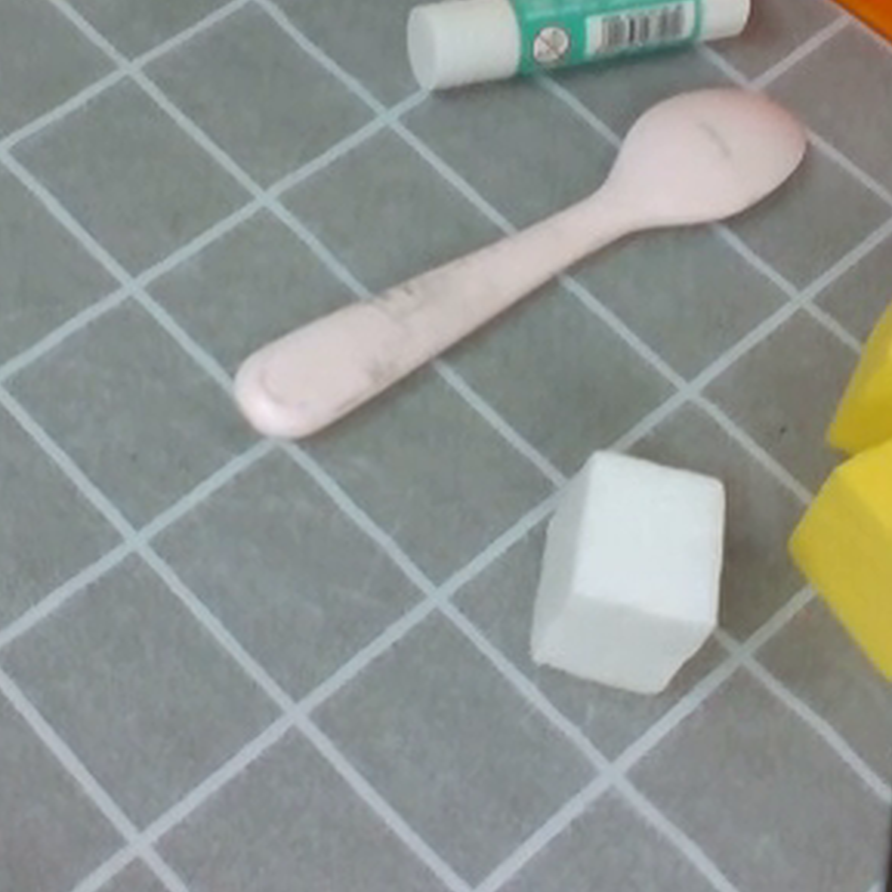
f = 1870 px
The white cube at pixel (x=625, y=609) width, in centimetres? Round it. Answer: ~4 cm
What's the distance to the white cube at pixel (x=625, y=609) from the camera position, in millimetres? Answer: ~350 mm
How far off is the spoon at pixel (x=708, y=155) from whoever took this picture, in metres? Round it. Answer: ~0.44 m
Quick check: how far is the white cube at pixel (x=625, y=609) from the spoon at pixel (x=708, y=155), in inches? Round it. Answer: ~5 in
